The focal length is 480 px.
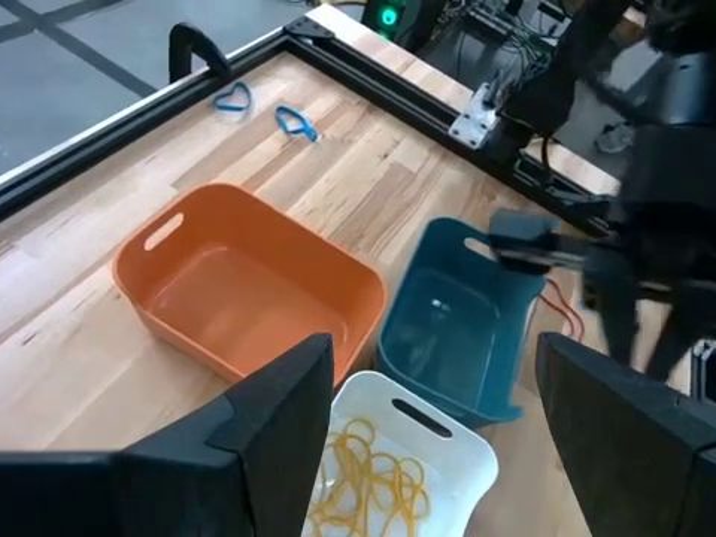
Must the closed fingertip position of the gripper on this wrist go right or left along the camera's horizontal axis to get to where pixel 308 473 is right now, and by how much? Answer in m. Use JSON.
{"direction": "left", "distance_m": 0.028}

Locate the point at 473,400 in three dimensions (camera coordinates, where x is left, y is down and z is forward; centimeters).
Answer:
(-12.0, 13.6, 48.9)

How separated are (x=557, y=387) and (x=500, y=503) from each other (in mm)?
406

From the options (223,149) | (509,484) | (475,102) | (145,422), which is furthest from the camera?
(475,102)

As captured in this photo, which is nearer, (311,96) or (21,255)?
(21,255)

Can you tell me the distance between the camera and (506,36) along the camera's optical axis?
243.8 centimetres

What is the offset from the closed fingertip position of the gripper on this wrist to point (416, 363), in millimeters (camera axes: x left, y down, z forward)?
(-43, 78, 389)

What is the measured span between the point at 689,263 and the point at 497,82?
2.309ft

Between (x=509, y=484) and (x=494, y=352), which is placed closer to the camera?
(x=509, y=484)

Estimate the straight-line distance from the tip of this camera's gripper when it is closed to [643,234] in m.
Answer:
0.17

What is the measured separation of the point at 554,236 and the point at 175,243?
1.125 ft

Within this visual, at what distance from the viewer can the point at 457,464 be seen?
0.41m

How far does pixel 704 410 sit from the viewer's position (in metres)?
0.07

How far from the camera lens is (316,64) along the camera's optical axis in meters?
0.76

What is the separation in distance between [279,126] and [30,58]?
1.78 m

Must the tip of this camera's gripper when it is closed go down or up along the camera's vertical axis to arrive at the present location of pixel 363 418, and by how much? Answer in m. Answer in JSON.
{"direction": "down", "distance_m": 0.114}

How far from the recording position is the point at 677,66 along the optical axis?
0.24 meters

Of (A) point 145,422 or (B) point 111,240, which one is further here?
(B) point 111,240

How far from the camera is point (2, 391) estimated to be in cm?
39.0

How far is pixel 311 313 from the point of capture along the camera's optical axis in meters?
0.50

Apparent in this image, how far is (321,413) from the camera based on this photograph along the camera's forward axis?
0.309ft

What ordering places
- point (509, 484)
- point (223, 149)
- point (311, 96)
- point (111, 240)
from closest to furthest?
point (509, 484) < point (111, 240) < point (223, 149) < point (311, 96)

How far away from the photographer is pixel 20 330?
1.377 ft

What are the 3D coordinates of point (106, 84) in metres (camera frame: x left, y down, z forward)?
(0.962, -0.708, 1.933)

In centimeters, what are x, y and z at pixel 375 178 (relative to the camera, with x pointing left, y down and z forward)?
(-2.4, -12.2, 65.4)

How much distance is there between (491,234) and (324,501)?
0.880ft
